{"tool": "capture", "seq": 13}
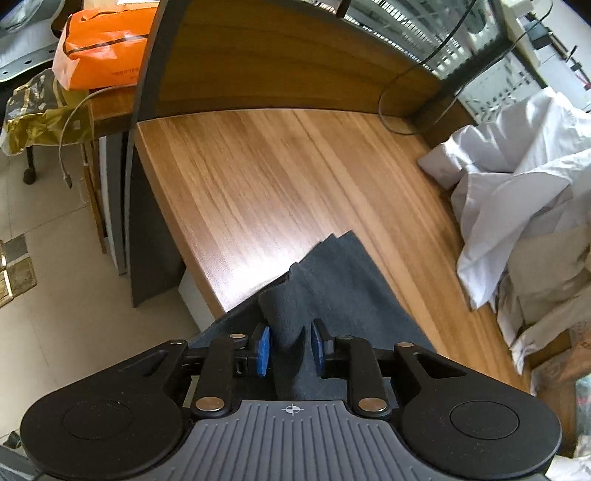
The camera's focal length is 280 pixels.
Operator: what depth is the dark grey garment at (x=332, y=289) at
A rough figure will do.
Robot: 22 centimetres.
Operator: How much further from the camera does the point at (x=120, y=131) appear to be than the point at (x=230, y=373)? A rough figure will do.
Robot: 13 centimetres.
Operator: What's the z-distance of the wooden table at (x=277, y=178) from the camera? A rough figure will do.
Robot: 25 centimetres.
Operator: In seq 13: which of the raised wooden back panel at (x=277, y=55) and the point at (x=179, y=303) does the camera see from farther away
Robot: The point at (x=179, y=303).
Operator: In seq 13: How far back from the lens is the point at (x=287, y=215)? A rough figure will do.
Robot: 24 centimetres.
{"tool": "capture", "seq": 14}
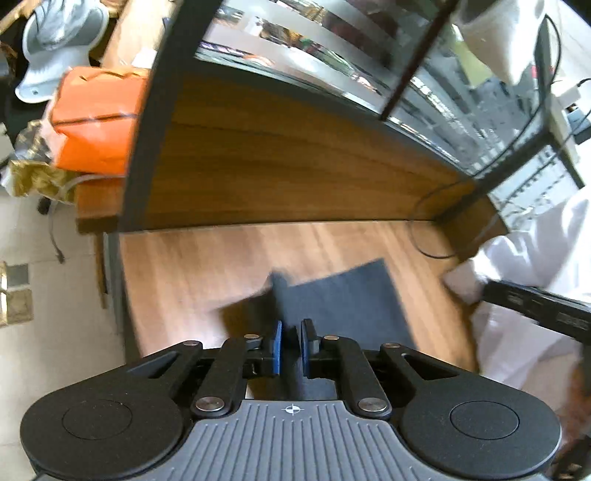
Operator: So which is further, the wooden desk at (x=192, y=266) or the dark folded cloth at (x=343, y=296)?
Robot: The dark folded cloth.
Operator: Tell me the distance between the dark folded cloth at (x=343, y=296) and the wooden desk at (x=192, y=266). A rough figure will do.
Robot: 14 centimetres.
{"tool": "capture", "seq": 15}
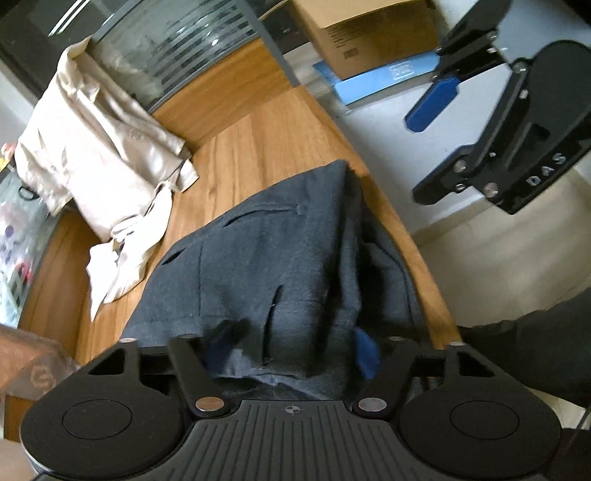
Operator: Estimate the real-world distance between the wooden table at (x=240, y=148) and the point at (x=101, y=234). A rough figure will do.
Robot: 36 centimetres.
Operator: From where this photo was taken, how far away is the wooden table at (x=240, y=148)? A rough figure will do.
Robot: 41 centimetres.
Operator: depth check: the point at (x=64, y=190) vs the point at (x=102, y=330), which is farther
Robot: The point at (x=64, y=190).
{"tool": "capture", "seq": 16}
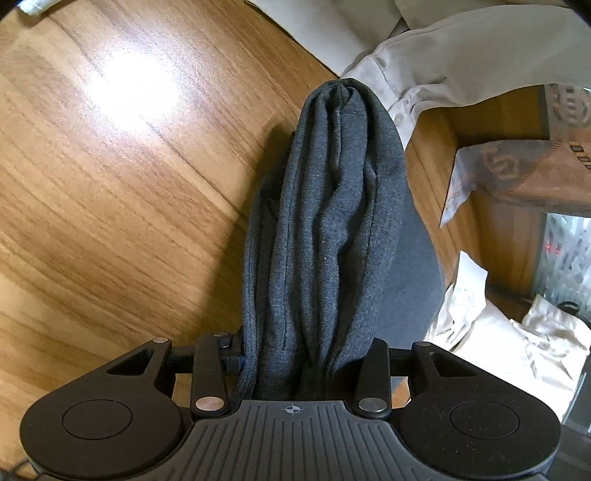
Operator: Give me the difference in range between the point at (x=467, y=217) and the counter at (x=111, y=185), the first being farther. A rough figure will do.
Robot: 26 centimetres.
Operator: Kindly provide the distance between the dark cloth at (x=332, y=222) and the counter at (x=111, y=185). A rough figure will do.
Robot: 11 centimetres.
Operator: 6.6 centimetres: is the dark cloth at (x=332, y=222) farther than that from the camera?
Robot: Yes.
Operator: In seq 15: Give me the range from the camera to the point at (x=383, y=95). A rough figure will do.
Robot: 53 centimetres.
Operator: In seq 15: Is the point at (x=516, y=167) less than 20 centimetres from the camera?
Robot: Yes.
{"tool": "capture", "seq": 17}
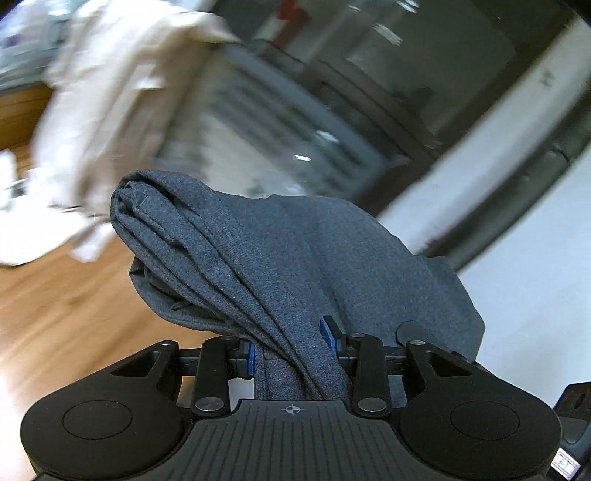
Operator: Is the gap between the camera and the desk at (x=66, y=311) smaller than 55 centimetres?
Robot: Yes.
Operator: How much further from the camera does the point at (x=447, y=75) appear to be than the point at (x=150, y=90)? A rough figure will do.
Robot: 58 centimetres.
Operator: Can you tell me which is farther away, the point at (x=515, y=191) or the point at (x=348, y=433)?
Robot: The point at (x=515, y=191).
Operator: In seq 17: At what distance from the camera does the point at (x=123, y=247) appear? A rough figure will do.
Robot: 40 centimetres.
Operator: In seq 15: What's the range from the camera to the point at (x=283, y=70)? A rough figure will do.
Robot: 42 centimetres.
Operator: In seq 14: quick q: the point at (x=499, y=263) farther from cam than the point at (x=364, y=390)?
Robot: Yes.
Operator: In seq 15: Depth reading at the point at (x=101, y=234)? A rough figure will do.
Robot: 49 centimetres.
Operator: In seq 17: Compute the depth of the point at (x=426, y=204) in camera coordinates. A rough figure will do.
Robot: 111 centimetres.
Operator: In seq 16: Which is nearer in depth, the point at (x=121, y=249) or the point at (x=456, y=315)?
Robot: The point at (x=121, y=249).
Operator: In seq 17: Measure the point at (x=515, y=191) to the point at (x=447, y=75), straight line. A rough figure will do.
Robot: 55 centimetres.
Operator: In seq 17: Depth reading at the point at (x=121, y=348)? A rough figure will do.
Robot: 30 centimetres.
